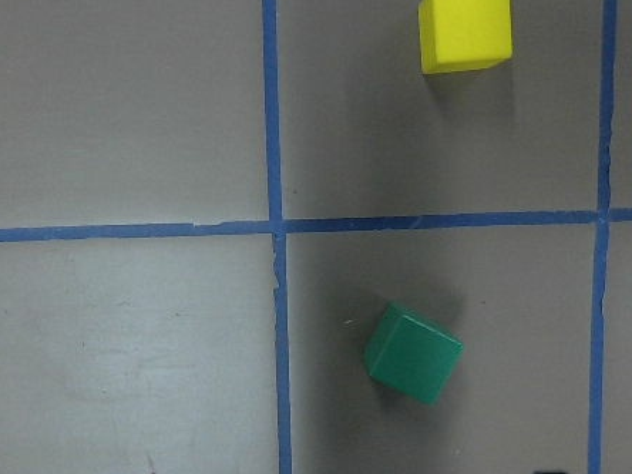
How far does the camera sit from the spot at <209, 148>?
482 mm
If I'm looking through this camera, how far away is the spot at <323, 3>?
477 mm
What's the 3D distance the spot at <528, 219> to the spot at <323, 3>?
218 mm
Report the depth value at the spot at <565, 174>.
499 mm
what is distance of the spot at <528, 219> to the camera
501 mm
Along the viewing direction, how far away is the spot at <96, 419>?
497 mm
